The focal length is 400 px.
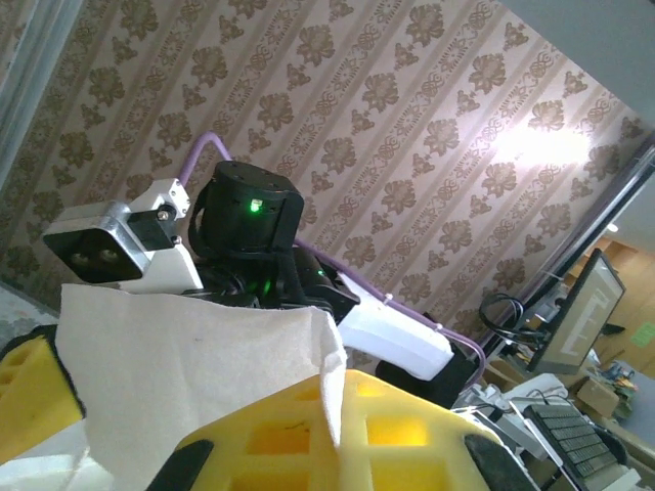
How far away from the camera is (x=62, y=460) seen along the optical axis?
12.31 inches

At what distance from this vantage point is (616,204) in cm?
74.6

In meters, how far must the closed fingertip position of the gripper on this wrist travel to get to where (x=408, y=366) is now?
0.395

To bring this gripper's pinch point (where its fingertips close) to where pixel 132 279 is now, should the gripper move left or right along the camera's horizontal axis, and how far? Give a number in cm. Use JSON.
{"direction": "left", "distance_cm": 11.5}

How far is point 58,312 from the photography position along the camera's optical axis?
0.787m

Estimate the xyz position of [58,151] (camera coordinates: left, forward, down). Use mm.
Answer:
(522, 757, -181)

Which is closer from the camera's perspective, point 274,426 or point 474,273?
point 274,426

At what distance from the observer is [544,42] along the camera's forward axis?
0.695m

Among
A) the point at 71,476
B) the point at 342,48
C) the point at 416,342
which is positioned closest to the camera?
the point at 71,476

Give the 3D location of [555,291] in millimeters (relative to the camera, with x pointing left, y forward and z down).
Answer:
(-446, 788, 89)

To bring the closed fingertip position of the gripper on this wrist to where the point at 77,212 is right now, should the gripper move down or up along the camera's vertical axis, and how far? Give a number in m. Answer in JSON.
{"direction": "up", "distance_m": 0.052}

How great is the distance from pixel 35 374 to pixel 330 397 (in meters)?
0.215

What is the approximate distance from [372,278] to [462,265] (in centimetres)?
18.5

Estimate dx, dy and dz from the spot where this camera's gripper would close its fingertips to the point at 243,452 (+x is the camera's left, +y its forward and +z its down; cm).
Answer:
(1.5, -3.2, -0.2)

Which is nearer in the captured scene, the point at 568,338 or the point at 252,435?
the point at 252,435

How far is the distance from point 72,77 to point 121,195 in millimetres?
226

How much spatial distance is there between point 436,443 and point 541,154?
812 mm

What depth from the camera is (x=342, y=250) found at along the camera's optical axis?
0.806m

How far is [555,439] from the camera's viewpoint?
2.190ft

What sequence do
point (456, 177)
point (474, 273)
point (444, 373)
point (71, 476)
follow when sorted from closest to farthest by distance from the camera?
point (71, 476) → point (444, 373) → point (456, 177) → point (474, 273)

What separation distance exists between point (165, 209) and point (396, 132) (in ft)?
1.946

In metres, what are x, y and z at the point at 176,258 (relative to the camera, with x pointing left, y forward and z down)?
(0.091, 0.234, 0.007)

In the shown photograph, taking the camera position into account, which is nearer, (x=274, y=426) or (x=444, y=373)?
(x=274, y=426)

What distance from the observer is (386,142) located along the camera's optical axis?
2.453ft

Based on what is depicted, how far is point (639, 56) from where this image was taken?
68.6cm

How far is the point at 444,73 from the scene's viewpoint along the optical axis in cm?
71.3

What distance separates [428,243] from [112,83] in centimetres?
66.8
